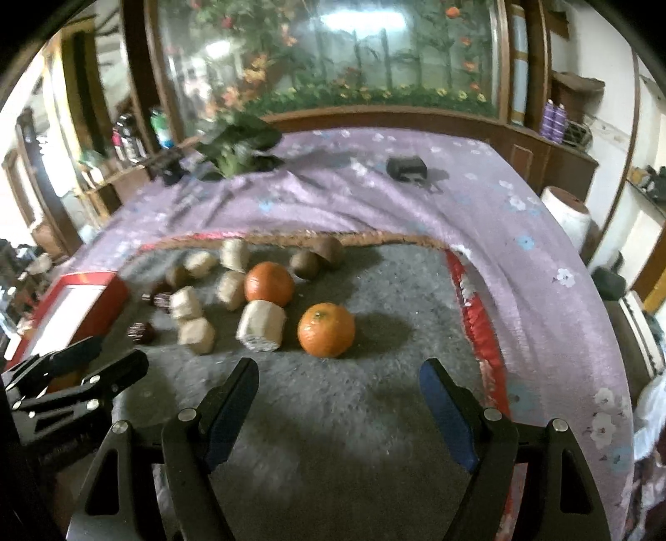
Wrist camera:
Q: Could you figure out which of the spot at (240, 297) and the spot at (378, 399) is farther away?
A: the spot at (240, 297)
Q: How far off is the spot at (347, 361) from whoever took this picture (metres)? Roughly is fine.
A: approx. 0.15 metres
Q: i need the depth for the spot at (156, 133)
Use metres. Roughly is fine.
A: approx. 1.02 metres
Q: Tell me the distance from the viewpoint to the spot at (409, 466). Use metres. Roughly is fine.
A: approx. 0.11 metres
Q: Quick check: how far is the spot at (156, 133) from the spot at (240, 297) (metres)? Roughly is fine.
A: approx. 1.64 metres
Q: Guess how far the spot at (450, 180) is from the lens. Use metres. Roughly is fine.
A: approx. 0.31 metres
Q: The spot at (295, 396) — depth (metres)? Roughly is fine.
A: approx. 0.14 metres
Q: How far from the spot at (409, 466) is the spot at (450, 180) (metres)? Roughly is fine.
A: approx. 0.35 metres
